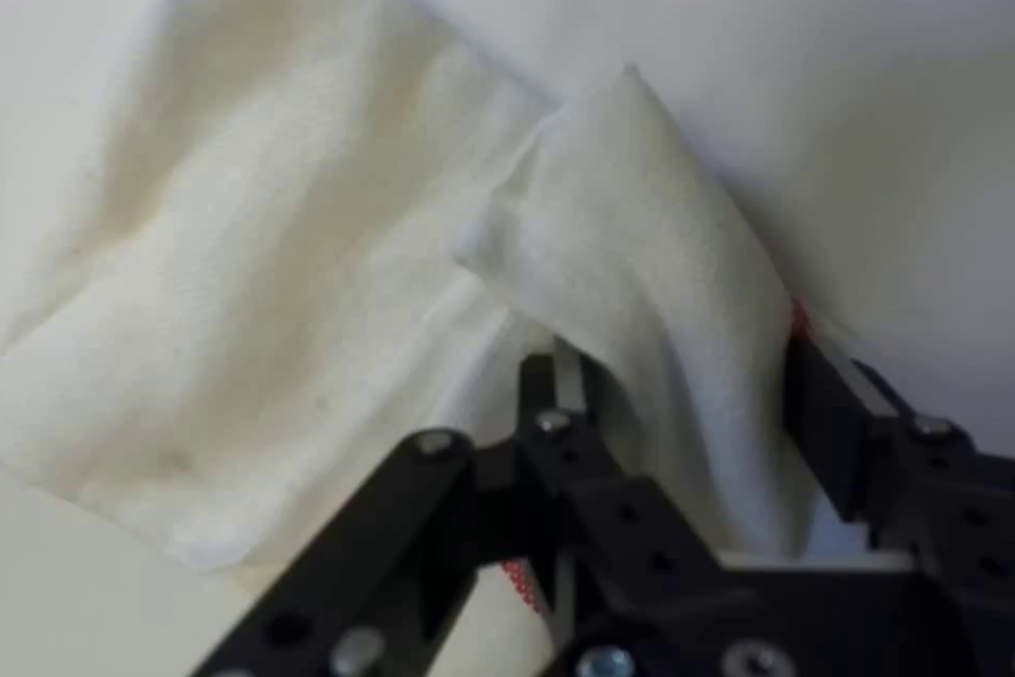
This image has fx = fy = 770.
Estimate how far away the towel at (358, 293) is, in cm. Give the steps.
Physical size ≈ 18.1 cm
Endpoints: (79, 165), (809, 501)
Apparent size = √((809 − 79)² + (501 − 165)²) = 804 px
Depth = focal length × physical size ÷ apparent size = 770 × 18.1 ÷ 804 = 17.3 cm
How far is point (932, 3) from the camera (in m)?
0.158
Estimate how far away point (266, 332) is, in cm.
18.0
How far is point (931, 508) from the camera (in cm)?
9.9
